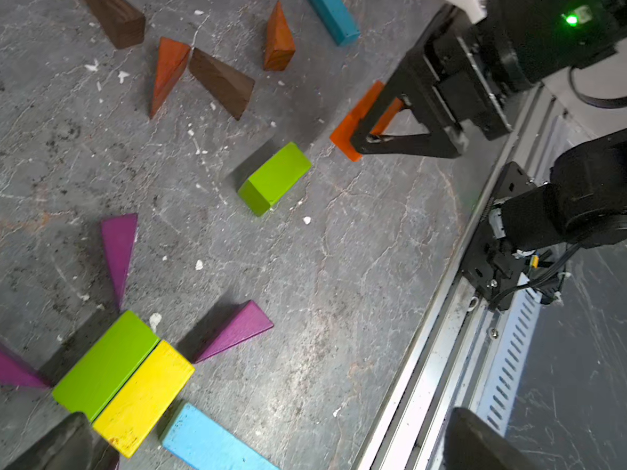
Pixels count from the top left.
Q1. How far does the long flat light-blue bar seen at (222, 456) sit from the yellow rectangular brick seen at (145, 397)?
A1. About 68 millimeters.

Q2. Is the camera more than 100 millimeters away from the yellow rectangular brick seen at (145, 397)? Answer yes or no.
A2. Yes.

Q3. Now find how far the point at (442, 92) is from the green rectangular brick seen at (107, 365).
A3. About 250 millimeters.

